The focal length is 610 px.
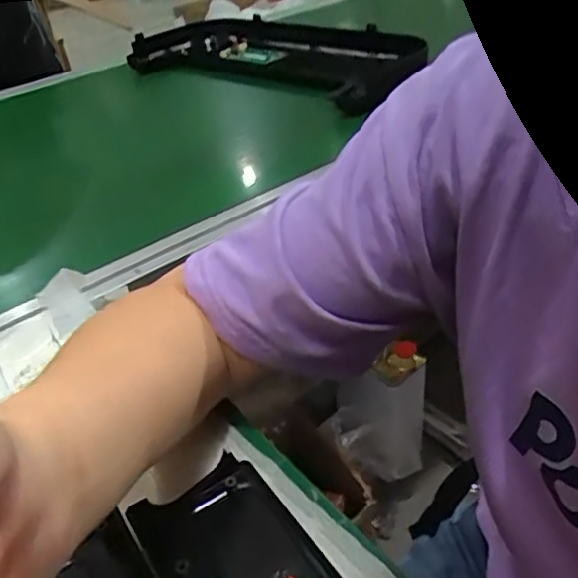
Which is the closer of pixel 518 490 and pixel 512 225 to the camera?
pixel 512 225

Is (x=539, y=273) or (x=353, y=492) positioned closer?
(x=539, y=273)

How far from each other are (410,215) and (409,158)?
0.03 m

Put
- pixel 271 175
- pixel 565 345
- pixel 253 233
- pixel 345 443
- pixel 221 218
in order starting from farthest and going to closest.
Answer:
pixel 271 175
pixel 345 443
pixel 221 218
pixel 253 233
pixel 565 345

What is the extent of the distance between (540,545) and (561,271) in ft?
0.47

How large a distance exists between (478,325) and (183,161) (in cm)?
82.4

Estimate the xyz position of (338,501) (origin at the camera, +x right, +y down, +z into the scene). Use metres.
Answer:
(0.079, 0.343, 0.981)

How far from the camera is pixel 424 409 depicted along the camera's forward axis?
121.5cm

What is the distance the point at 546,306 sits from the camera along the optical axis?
252 mm

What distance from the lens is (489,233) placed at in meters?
0.26

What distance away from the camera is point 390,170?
0.896 feet

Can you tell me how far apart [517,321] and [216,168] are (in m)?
0.92

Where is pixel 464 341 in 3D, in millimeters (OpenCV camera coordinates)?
(88, 26, 305)

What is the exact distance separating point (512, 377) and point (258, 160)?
97.3 cm

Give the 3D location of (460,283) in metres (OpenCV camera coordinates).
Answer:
(0.080, -0.003, 0.282)

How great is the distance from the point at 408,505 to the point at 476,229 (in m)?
1.03

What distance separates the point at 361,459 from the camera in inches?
43.78

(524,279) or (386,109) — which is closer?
(524,279)

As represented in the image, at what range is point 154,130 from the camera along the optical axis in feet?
3.08

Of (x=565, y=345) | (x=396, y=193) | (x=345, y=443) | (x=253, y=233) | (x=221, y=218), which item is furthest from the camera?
(x=345, y=443)

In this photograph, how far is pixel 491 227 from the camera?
0.833 feet

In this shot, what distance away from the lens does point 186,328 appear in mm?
300

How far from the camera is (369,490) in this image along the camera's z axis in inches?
37.46
